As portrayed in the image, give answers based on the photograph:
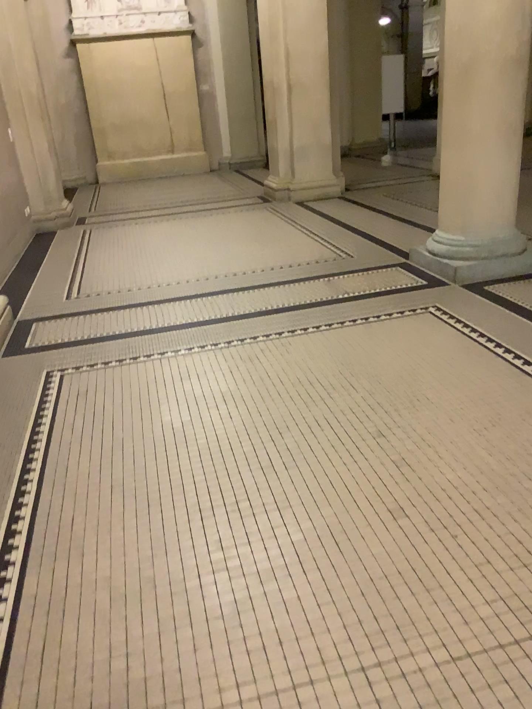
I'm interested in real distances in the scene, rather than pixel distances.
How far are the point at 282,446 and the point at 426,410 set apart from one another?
677 millimetres

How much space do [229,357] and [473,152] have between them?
222cm

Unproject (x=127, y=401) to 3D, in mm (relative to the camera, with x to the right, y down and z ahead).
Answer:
(-688, 275, 2959)

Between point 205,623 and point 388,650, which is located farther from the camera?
point 205,623

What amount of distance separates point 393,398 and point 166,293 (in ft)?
7.50

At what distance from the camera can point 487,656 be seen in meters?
1.47

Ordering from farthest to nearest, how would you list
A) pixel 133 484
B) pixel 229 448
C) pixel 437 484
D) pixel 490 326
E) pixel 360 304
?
1. pixel 360 304
2. pixel 490 326
3. pixel 229 448
4. pixel 133 484
5. pixel 437 484

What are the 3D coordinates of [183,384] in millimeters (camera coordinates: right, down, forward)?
(-429, 201, 3098)

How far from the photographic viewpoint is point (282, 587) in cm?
173

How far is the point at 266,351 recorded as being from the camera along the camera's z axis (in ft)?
11.1

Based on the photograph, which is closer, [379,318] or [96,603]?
[96,603]

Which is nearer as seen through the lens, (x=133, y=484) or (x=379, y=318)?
(x=133, y=484)

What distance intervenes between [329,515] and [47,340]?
8.31 feet

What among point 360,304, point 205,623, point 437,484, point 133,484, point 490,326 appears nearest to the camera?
point 205,623

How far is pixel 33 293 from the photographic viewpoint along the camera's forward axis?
4.73 meters

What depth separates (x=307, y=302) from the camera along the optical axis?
4094 mm

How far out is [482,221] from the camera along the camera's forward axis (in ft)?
13.7

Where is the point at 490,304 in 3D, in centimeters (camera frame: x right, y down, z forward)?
(142, -26, 372)

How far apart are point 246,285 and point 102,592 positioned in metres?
2.99

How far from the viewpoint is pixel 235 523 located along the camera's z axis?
2.01m

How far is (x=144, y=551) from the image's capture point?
1.93 m

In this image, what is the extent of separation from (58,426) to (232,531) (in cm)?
121

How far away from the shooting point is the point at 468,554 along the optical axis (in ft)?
5.89
